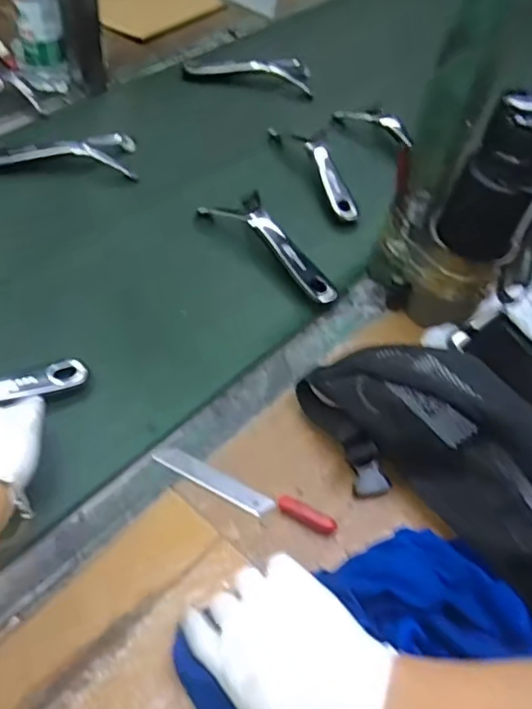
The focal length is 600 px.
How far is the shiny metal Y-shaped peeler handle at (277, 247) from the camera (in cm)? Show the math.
Opposite edges: (202, 206), (332, 303)
Actual size parallel to the image plane ≈ 18.2 cm
Size in pixels = √((332 − 202)² + (303 − 206)²) = 162 px
Distance = focal length × actual size ÷ size in pixels = 600 × 18.2 ÷ 162 = 67.4 cm
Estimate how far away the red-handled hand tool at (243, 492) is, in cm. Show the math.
Opposite edges: (151, 455), (334, 533)
Actual size parallel to the image plane ≈ 16.4 cm
Size in pixels = √((334 − 151)² + (533 − 455)²) = 199 px
Distance = focal length × actual size ÷ size in pixels = 600 × 16.4 ÷ 199 = 49.4 cm
